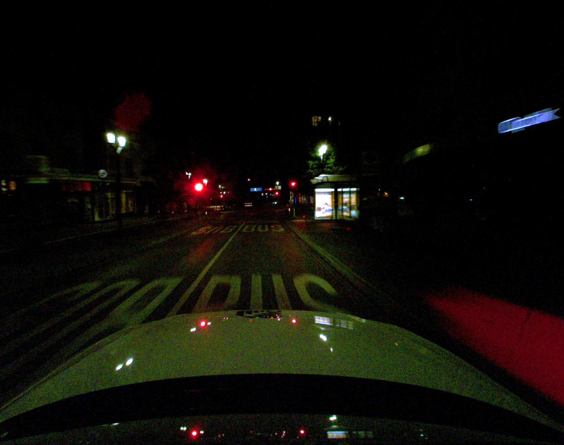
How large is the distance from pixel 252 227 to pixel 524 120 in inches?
508

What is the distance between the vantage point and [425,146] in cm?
1148

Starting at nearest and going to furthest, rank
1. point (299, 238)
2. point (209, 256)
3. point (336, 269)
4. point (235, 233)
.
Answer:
point (336, 269), point (209, 256), point (299, 238), point (235, 233)

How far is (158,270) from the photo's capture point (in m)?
6.42

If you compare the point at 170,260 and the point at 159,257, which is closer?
the point at 170,260

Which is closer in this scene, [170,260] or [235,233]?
[170,260]

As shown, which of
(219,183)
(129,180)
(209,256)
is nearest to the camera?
(209,256)

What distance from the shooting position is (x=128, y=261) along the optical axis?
7785 mm

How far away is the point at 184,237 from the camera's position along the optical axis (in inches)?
512

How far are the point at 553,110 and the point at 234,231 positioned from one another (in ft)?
39.1

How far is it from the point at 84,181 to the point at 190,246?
14514mm

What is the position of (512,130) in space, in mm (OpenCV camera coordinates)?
(5902, -2353, 7687)

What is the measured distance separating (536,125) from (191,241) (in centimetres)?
1110

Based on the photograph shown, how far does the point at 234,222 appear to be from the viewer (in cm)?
2187

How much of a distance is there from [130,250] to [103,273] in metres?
2.78

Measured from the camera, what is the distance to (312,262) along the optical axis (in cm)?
728

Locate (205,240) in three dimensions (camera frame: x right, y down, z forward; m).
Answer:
(-3.18, 0.75, 11.52)

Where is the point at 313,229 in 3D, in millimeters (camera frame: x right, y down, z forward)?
(1491, 301, 13913)

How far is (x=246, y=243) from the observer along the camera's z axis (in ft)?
34.1

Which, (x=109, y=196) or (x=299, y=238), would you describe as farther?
(x=109, y=196)

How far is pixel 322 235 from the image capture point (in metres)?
11.3

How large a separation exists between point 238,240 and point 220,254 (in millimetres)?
3257

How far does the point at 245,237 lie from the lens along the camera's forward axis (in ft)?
39.3
